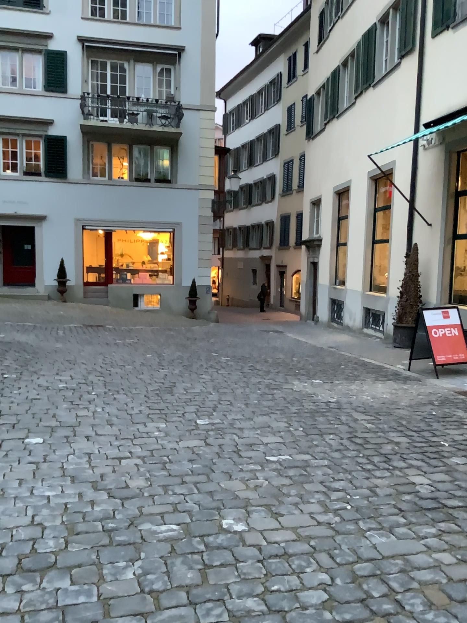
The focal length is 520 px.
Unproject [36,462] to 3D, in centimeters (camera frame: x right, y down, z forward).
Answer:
(-123, 99, 326)

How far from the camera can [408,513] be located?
2865mm

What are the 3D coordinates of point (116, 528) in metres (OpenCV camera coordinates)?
(-0.56, 1.09, 2.52)

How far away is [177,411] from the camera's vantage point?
185 inches

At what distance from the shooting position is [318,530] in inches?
103

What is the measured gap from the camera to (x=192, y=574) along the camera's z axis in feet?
7.15

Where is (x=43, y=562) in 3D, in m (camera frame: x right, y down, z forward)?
(-0.80, 1.10, 2.21)

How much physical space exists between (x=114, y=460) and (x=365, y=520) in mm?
1619

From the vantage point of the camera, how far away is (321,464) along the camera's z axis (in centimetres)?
356

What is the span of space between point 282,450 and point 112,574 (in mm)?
1880

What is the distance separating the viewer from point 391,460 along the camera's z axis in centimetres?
370

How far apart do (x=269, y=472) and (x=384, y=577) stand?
1.20 metres

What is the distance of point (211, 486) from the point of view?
122 inches

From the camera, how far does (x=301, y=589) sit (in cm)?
214

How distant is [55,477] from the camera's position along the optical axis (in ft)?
10.1
